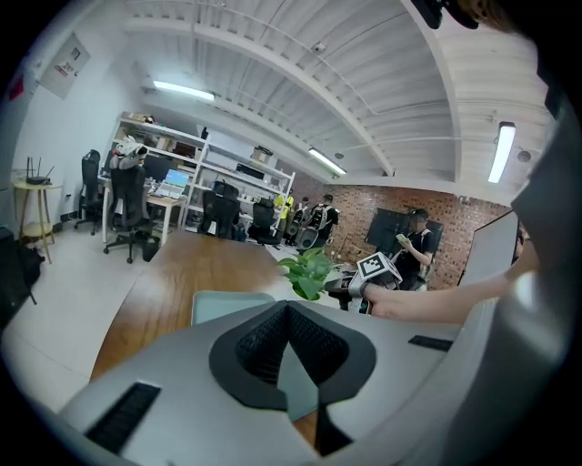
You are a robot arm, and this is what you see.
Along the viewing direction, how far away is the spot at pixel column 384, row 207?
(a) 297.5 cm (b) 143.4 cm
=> (a)
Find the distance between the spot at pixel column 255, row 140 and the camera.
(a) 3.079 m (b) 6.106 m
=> (a)
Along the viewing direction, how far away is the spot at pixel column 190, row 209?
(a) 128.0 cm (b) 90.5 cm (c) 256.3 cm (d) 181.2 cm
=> (c)
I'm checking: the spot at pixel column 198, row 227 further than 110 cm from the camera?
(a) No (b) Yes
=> (b)
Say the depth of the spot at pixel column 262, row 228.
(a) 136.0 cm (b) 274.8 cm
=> (b)
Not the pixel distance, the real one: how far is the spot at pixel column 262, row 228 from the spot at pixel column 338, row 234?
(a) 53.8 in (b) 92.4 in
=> (b)
